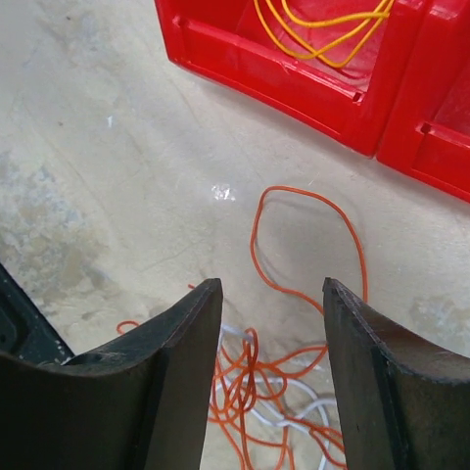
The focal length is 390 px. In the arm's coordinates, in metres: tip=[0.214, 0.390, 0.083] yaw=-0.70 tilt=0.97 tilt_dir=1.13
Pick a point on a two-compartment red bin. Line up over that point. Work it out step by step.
Two-compartment red bin: pixel (460, 92)
Going straight down, the gripper lands at: (313, 279)
Gap right in the picture ≈ 0.074 m
Gap up in the picture ≈ 0.089 m
Picture right, in the arm's axes = (cos(yaw), sin(yaw)) = (cos(-0.70), sin(-0.70)) = (0.765, -0.644)
Picture up, in the arm's axes = (-sin(yaw), cos(yaw)) = (0.644, 0.765)
Move = gap right × picture right + gap up × picture up = 0.074 × (0.765, -0.644) + 0.089 × (0.644, 0.765) = (0.114, 0.020) m
Target = tip + move = (0.214, 0.390) + (0.114, 0.020) = (0.328, 0.410) m
Length of the move = √(0.114² + 0.020²) = 0.116 m
Lined up before moving (within 0.02 m)? 0.116 ≥ 0.02, so no
